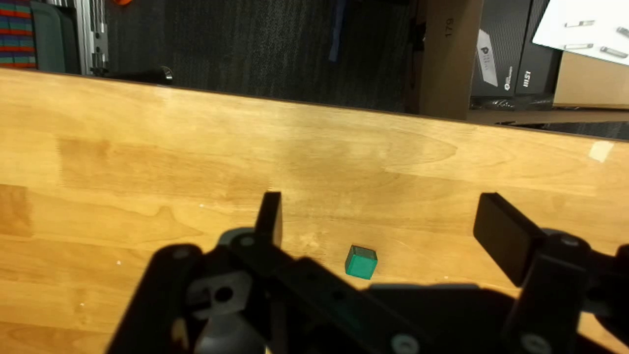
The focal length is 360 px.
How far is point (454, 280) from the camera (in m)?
0.511
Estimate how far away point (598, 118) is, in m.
0.908
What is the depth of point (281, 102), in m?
0.434
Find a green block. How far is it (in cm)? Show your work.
Position in the image: (361, 261)
Endpoints: (357, 277), (364, 248)
Span in the image = √((364 - 357)² + (277 - 248)²) = 30 px
Real span ≈ 3.9 cm
Distance from the camera = focal length · real span / span in the image = 360 · 3.9 / 30 = 46.8 cm
